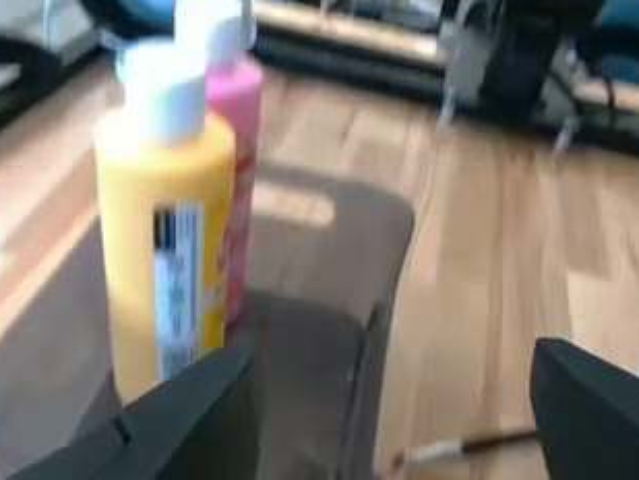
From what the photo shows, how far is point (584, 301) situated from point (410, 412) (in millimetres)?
165

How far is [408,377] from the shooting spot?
0.358m

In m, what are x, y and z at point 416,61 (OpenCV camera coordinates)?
(0.098, -0.179, 0.673)

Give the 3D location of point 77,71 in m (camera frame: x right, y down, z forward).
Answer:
(-0.203, -0.141, 0.572)

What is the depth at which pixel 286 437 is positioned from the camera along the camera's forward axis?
1.031 ft

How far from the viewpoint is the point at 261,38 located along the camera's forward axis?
0.673 m

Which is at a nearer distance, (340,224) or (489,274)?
(340,224)

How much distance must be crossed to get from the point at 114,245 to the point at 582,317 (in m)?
0.298

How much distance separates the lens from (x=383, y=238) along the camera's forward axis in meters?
0.351

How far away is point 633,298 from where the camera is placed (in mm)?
442

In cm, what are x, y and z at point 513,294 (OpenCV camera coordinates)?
(12.6, 3.5, 42.8)

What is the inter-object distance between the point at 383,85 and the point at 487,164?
0.136 meters

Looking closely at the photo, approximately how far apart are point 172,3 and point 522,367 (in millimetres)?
352

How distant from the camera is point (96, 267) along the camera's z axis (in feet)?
0.998

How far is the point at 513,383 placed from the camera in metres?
0.365

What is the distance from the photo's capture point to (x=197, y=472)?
71 mm

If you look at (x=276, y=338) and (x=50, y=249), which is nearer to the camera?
(x=276, y=338)

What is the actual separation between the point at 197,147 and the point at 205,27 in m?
0.064

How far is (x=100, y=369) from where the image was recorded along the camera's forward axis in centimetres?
32.7

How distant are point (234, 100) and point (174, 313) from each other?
9.2 cm

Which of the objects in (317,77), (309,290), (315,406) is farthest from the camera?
(317,77)

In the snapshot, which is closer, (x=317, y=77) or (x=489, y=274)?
(x=489, y=274)

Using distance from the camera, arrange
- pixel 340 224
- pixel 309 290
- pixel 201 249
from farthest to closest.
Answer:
pixel 309 290 > pixel 340 224 > pixel 201 249
